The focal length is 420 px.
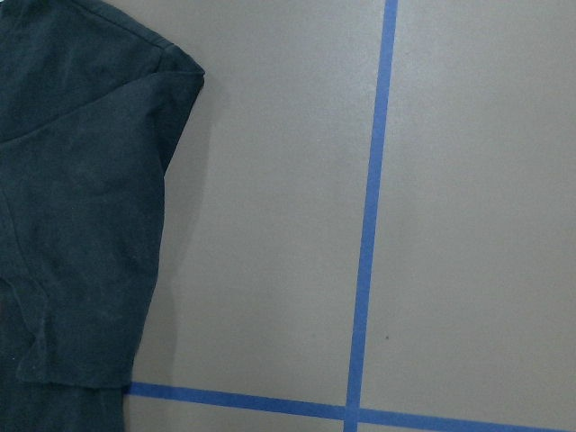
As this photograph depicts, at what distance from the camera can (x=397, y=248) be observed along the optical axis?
0.312 meters

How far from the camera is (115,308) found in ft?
0.982

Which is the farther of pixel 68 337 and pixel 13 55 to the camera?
pixel 13 55

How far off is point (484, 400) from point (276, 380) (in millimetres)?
150

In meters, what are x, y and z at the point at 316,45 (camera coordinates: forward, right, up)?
(0.332, 0.022, 0.135)

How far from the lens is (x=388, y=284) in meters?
0.309

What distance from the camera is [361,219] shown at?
1.034 ft

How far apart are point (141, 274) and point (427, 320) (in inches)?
8.36

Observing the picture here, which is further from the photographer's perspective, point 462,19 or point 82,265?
point 462,19

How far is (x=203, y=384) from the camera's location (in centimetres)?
30.3

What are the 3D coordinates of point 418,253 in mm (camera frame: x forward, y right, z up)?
(311, 97, -29)

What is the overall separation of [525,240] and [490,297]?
50 mm

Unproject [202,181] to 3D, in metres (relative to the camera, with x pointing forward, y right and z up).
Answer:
(0.323, -0.067, 0.026)

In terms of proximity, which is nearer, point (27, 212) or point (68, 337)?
point (68, 337)

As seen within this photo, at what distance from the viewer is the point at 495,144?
1.050 feet

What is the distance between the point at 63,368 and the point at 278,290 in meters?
0.158

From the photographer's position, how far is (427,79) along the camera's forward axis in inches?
12.88

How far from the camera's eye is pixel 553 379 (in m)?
0.299

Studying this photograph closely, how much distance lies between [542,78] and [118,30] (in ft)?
1.110

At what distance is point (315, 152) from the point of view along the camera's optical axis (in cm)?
32.2

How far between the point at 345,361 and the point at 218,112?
0.697 ft
